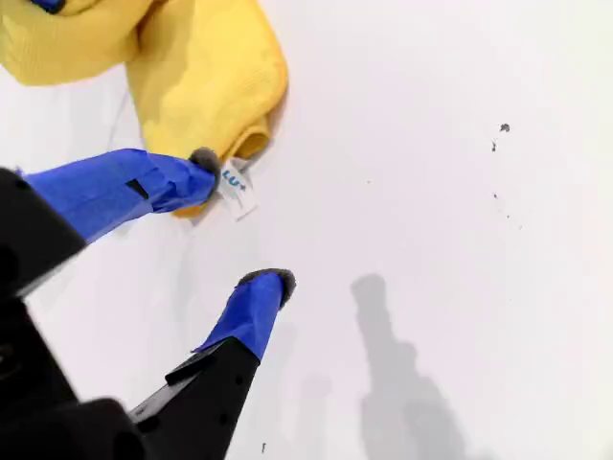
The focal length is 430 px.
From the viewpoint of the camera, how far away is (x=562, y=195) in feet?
0.551

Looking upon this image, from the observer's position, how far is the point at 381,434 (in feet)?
0.632

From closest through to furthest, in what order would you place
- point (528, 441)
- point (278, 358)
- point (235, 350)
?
point (235, 350) < point (528, 441) < point (278, 358)

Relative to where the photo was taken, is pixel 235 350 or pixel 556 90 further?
pixel 556 90

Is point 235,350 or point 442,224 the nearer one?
point 235,350

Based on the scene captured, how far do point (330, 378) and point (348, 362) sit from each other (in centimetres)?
1.3

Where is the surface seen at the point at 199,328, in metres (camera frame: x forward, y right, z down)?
(0.269, -0.069, 0.061)

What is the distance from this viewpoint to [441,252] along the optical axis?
0.613 ft

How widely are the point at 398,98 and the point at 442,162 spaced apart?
0.133ft

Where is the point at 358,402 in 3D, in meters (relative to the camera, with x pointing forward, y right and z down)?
(0.201, 0.022, 0.080)

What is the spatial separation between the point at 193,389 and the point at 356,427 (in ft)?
0.454

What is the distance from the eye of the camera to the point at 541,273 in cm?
16.8

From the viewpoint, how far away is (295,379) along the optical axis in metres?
0.222

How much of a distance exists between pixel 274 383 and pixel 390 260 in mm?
92

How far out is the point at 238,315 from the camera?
11.1 cm

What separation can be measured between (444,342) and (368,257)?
5.1cm

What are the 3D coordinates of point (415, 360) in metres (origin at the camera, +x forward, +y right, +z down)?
(0.188, 0.045, 0.057)

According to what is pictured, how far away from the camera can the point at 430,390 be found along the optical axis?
0.183m

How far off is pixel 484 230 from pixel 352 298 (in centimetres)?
6.8

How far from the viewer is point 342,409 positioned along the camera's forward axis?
0.672 ft

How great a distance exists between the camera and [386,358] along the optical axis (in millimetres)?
195

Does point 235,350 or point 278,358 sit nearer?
point 235,350

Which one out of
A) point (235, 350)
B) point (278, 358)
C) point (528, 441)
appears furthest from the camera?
point (278, 358)
